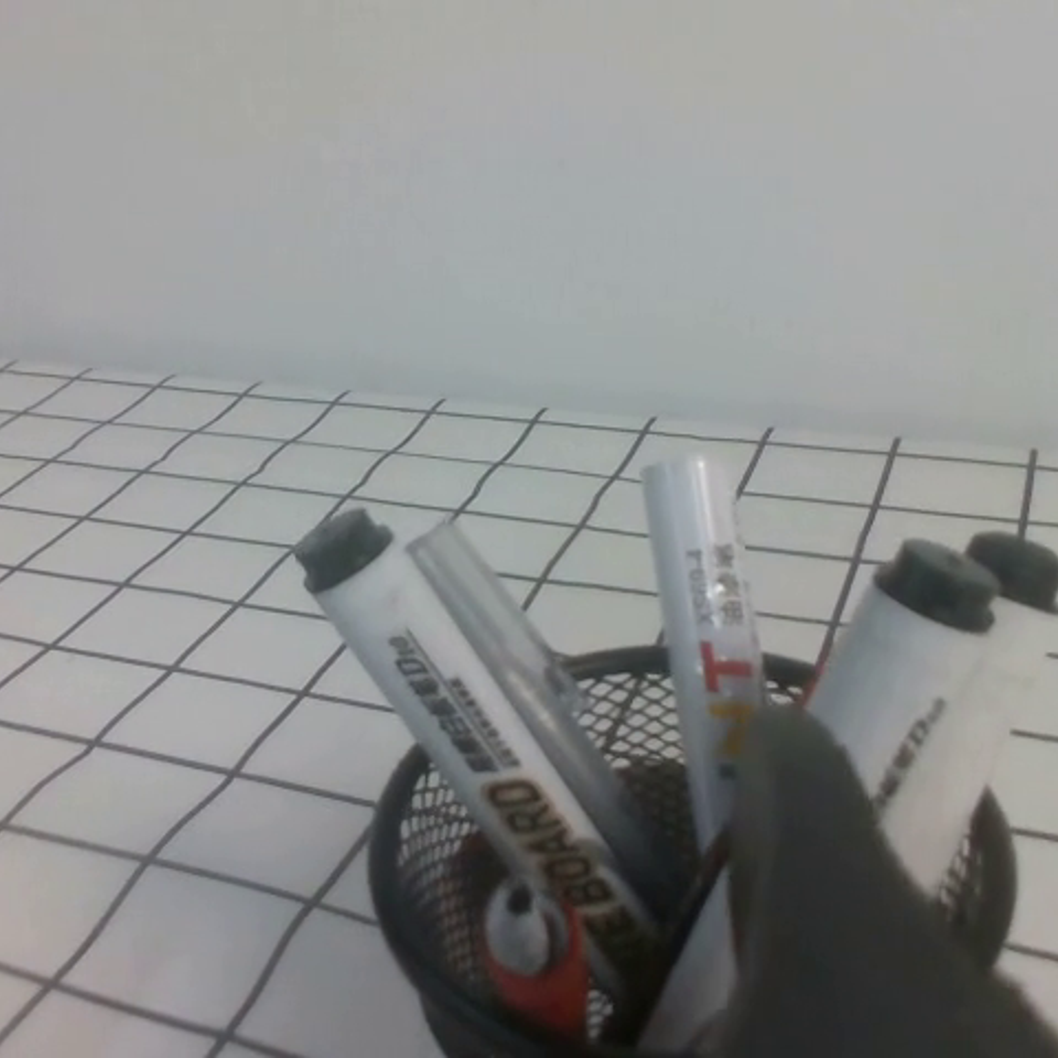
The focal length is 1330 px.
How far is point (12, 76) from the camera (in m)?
0.602
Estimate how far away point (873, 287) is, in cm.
49.3
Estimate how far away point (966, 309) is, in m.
0.484
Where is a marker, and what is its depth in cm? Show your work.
Position in the image: (364, 583)
Edge pixels: (323, 522), (644, 973)
Size in pixels = √((644 - 323)² + (973 - 522)²) = 554 px
Real size ≈ 8.8 cm
Distance = focal length × real size / size in pixels = 1330 × 8.8 / 554 = 21.1 cm
